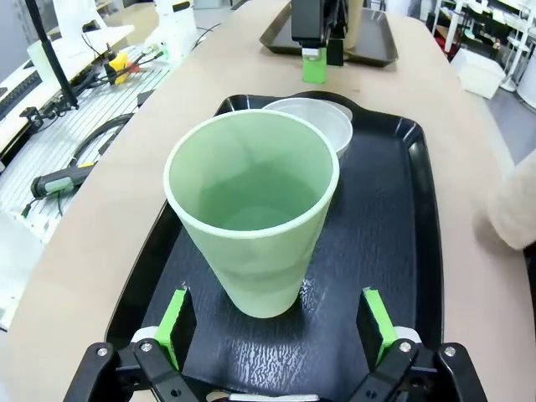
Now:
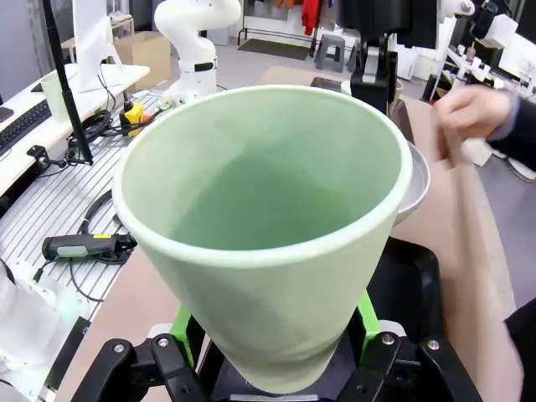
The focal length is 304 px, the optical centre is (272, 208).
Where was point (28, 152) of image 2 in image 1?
[21, 115]
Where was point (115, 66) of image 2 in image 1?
[100, 31]
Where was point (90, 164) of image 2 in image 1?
[77, 109]
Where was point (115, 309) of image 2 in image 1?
[80, 207]
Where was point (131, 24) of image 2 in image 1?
[120, 2]
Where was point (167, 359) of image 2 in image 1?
on the gripper
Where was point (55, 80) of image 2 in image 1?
[41, 46]
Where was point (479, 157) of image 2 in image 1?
[486, 90]
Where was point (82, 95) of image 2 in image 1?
[70, 60]
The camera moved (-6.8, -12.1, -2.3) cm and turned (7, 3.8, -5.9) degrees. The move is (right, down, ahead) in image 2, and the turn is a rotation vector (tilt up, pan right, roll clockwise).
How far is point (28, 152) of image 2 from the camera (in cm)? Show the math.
In image 1: (21, 115)
Lens distortion: too large to triangulate
Estimated depth ≈ 66.7 cm
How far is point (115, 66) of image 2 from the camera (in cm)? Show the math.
In image 1: (100, 31)
Lens distortion: too large to triangulate
Estimated depth ≈ 110.2 cm
